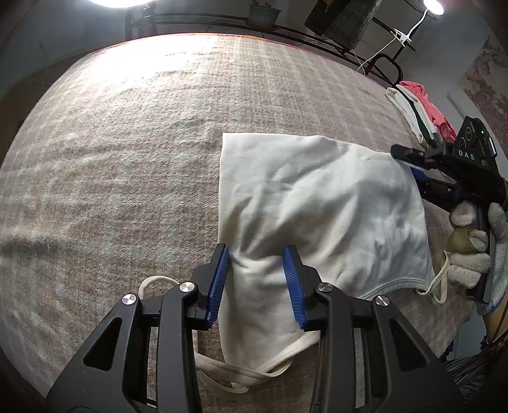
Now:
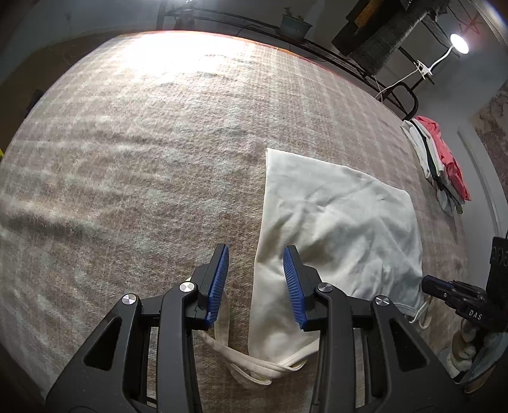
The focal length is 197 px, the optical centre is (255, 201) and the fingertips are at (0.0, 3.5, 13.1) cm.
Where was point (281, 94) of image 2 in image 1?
[243, 77]
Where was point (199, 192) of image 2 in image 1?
[156, 189]
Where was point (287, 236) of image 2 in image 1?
[246, 224]
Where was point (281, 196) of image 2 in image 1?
[237, 179]
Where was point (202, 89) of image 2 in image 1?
[160, 88]
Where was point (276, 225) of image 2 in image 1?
[233, 212]
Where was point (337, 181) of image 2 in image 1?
[306, 153]
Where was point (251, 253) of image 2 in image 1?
[214, 247]
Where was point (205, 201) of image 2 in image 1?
[162, 198]
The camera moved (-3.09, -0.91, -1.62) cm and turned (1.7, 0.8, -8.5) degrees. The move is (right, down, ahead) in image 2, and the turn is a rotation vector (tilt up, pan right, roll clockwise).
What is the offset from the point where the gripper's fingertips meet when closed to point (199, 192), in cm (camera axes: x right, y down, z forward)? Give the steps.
Same point in image 1: (156, 189)
Lens distortion: too large to triangulate
Depth by eye ≈ 15.1 cm
Right of the camera = (x - centre x) · depth / focal length = (199 - 255) · 15.1 / 197 = -4.3 cm
Down from the camera = (y - centre y) · depth / focal length = (192 - 201) · 15.1 / 197 = -0.7 cm
Offset = (right, down, depth) - fingertips = (-4.3, -0.7, 15.1) - (0.0, 3.5, 13.1) = (-4.3, -4.2, 2.0) cm
Is that point where the fingertips would close? no
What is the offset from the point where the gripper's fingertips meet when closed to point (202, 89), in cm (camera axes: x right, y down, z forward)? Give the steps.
Same point in image 1: (160, 88)
Lens distortion: too large to triangulate
Depth by eye ≈ 20.6 cm
Right of the camera ≈ -6.5 cm
Down from the camera ≈ -13.7 cm
Offset = (right, down, depth) - fingertips = (-6.5, -13.7, 20.6) - (0.0, 3.5, 13.1) = (-6.5, -17.2, 7.5) cm
Is that point where the fingertips would close? no
